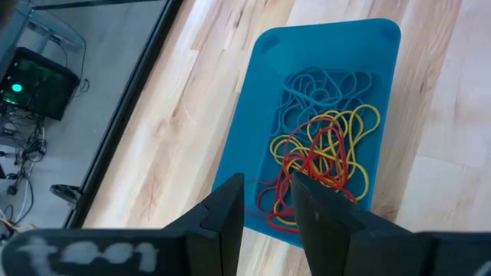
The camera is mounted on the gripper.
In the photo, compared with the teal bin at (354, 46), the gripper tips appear lower.
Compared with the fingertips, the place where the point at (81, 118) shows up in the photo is higher.
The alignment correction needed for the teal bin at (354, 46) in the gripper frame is 0.088 m to the right and 0.059 m up.
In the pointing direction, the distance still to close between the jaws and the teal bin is 0.149 m.
